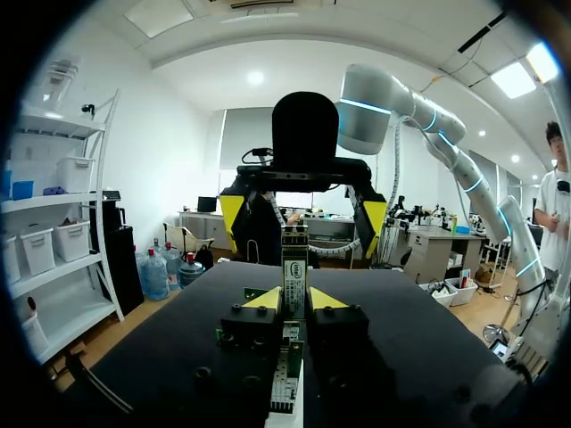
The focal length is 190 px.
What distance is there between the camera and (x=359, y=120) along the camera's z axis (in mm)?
268

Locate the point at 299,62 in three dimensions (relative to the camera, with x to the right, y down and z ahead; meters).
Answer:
(0.056, -1.794, 1.621)

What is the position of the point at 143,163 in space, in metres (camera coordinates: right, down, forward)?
(-1.763, -0.635, 1.595)

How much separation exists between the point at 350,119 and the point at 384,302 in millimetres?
431

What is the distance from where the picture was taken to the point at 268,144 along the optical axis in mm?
2933

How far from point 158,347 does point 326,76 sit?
8.803ft

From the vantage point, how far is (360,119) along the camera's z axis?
265 mm

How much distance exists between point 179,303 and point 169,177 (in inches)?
96.54

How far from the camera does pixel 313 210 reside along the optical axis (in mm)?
2816

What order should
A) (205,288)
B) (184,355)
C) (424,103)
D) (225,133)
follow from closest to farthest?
(184,355)
(424,103)
(205,288)
(225,133)

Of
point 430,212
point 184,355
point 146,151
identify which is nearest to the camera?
point 184,355

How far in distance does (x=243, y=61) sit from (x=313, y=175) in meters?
2.32

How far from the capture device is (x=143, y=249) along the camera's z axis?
1691 millimetres

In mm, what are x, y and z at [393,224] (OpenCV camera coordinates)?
(1280, 80, 2180)

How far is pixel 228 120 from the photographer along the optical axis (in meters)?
2.94

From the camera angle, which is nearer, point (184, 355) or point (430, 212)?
point (184, 355)

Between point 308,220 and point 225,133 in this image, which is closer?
point 308,220

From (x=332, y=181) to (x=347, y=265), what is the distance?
2896mm

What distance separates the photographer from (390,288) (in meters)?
0.49

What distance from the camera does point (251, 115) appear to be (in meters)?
2.90

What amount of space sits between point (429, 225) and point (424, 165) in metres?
1.11

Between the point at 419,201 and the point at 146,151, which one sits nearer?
the point at 146,151

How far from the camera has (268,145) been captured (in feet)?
9.64
